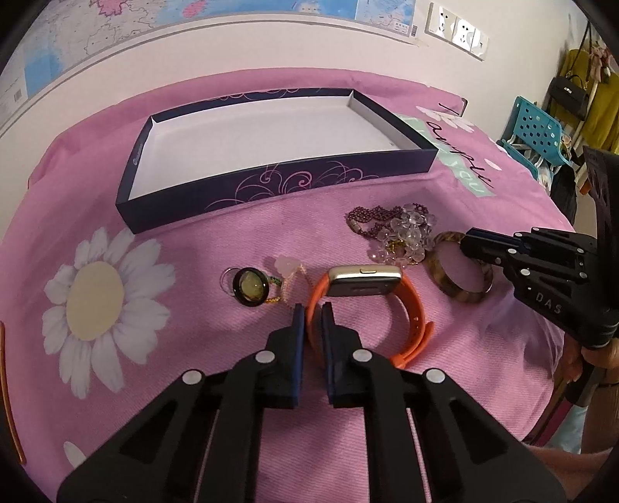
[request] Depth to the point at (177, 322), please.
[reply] 11.7 cm
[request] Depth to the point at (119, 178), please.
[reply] 18.4 cm
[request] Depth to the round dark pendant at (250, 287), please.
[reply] 12.7 cm
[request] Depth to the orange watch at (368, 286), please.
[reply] 12.7 cm
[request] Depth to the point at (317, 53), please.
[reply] 32.3 cm
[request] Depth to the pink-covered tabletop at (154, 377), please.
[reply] 9.4 cm
